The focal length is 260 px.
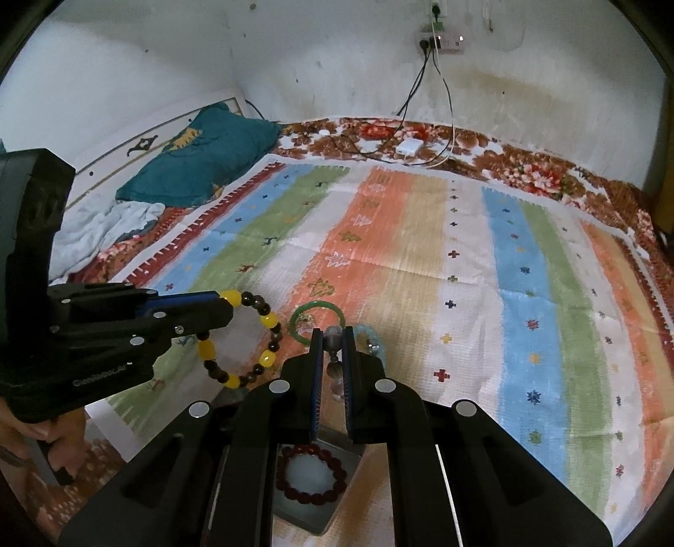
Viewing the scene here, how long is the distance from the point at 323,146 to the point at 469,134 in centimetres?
56.0

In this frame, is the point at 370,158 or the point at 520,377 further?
the point at 370,158

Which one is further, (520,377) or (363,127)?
(363,127)

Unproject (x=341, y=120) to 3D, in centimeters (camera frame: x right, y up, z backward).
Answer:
(2.1, 67.4, -97.8)

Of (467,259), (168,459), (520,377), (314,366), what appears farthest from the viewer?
(467,259)

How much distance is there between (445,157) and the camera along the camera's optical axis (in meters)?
0.742

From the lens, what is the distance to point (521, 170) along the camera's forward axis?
0.663 m

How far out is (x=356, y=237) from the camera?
0.481 meters

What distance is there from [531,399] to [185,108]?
137.9cm

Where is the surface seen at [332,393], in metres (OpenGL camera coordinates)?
(-0.003, -0.130, -0.266)

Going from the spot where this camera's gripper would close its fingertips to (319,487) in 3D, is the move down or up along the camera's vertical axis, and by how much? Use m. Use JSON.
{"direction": "down", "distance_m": 0.170}

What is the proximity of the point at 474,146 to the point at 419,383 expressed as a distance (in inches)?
33.93

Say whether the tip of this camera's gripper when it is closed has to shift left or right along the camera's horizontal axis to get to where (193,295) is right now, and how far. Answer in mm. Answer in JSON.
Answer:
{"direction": "left", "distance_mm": 89}

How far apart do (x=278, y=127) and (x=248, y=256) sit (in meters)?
0.785

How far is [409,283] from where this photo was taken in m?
0.389

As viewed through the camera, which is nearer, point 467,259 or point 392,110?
point 467,259

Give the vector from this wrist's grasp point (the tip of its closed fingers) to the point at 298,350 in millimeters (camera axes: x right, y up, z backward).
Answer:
(-48, -59, -188)

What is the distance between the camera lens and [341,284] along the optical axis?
1.305ft

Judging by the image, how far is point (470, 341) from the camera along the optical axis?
302mm

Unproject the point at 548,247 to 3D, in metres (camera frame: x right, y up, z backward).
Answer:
(0.468, 0.063, -0.426)

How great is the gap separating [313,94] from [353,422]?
1.246 metres

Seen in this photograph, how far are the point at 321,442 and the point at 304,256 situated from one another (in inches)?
12.08

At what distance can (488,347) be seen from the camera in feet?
0.949

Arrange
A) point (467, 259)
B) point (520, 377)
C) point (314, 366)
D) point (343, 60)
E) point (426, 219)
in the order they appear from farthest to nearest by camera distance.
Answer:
point (343, 60) → point (426, 219) → point (467, 259) → point (520, 377) → point (314, 366)

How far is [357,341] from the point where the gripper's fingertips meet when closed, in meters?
0.201

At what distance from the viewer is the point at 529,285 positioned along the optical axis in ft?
1.169

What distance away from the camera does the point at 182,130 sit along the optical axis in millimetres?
813
